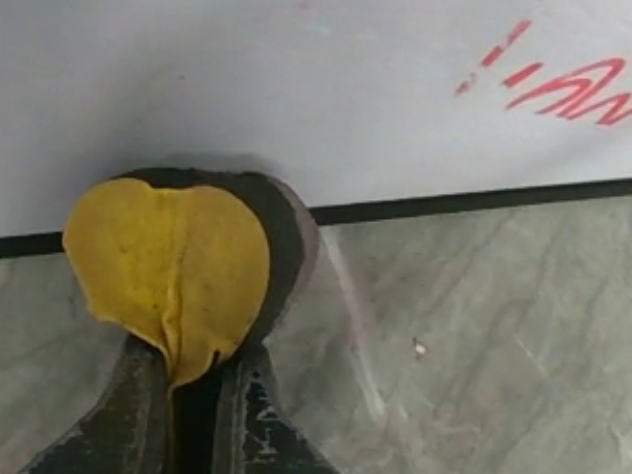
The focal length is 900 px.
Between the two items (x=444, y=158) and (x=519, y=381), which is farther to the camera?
(x=519, y=381)

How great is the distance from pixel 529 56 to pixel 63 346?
91 mm

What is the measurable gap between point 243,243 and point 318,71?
0.026 metres

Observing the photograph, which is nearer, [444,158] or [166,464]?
[166,464]

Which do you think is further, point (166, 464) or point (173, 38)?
point (173, 38)

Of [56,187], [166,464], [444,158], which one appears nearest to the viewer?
[166,464]

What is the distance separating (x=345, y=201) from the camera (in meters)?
0.163

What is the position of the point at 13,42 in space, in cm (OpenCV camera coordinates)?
(-3.7, -2.4, 10.6)

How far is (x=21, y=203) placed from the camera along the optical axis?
0.137 m

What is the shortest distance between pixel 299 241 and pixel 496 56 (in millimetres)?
40

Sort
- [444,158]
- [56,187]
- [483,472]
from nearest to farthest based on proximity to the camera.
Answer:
[56,187] < [444,158] < [483,472]

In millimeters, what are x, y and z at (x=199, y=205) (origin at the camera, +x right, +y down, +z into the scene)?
(-16, -4, 125)

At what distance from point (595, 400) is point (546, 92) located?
0.250 ft

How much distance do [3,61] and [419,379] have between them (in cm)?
10.4

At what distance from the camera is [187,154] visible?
0.136m

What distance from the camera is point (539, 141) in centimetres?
16.1

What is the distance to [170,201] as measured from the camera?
12.6 cm

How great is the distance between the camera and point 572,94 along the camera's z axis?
150 mm

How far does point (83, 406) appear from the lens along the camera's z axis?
156 millimetres

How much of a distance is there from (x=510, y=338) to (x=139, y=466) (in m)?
0.111

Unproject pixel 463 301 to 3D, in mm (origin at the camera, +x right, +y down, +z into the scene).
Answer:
(29, 13, 180)

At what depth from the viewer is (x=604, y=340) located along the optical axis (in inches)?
7.54

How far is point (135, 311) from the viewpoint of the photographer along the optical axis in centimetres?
12.7
